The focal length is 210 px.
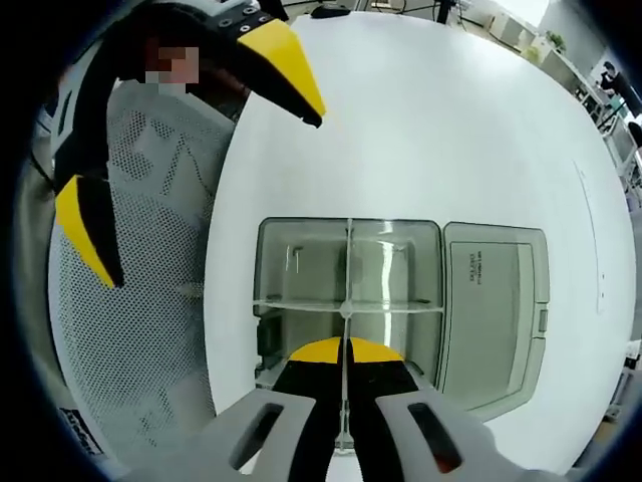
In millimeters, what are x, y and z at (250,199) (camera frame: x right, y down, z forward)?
(-82, -43, 187)

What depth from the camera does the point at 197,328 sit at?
18.5cm

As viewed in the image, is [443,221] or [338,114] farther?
[338,114]

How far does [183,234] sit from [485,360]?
324 mm

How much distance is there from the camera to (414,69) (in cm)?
21.9

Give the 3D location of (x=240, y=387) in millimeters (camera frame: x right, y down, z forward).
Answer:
(-90, 134, 151)

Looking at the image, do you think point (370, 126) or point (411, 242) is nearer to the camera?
point (411, 242)

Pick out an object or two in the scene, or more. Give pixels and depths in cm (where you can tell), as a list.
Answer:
- clear plastic box (301,266)
- thin clear divider (347,302)
- white mesh chair (139,302)
- white table (452,131): 19.1 cm

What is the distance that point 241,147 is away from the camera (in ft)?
0.661

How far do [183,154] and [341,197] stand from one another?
0.182 meters

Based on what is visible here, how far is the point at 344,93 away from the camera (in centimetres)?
20.9

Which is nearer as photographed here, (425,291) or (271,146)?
(425,291)

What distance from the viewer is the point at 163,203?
0.540 feet

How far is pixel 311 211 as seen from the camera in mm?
180

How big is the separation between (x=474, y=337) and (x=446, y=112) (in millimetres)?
247

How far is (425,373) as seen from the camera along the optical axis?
12.0 cm

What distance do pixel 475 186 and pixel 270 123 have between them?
0.234m

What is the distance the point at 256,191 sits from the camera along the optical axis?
188 millimetres
